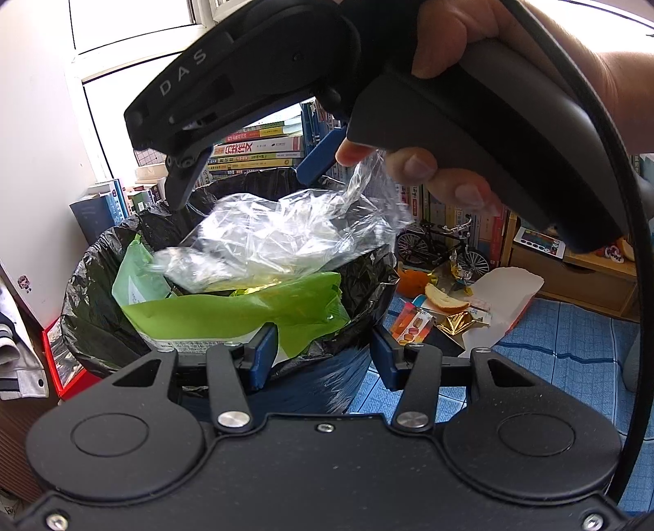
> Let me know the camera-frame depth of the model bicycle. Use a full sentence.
The image puts the model bicycle at a depth of 469 millimetres.
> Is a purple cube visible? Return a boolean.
false
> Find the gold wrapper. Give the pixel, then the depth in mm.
(457, 321), 358 millimetres
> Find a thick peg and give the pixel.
I can't spot any thick peg.
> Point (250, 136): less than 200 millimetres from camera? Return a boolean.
false
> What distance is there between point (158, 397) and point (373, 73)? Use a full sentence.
The Euclidean distance from point (158, 397) to point (373, 73) measures 121 millimetres.
